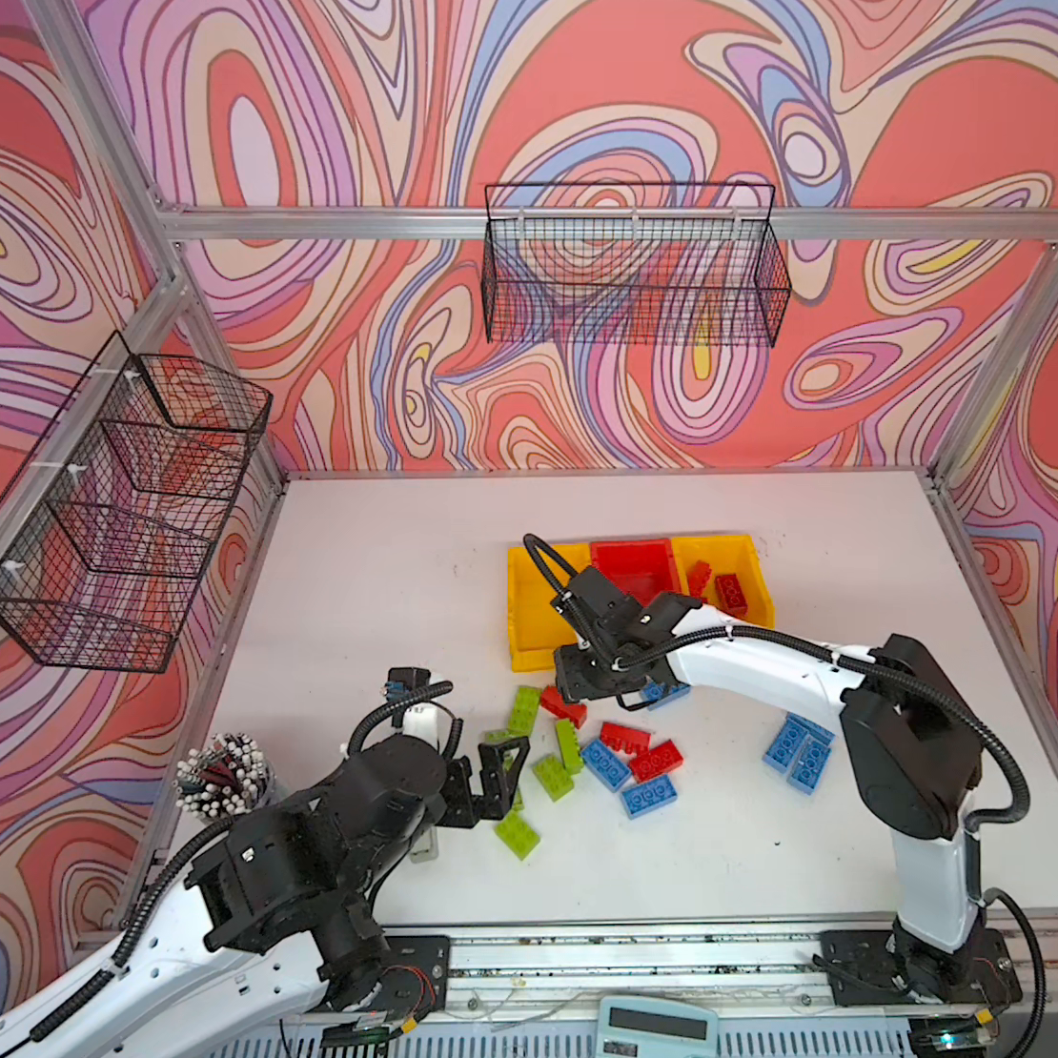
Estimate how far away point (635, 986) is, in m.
0.74
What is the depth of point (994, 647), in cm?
102.7
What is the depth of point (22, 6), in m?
0.73
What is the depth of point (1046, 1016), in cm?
70.3
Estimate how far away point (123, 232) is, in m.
0.88
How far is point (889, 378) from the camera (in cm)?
114.9
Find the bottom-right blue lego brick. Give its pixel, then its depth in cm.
(807, 769), 88.3 cm
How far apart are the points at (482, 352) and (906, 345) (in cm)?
67.2
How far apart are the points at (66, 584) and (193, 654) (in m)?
0.32
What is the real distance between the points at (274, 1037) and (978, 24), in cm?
132.2
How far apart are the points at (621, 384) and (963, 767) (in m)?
0.81
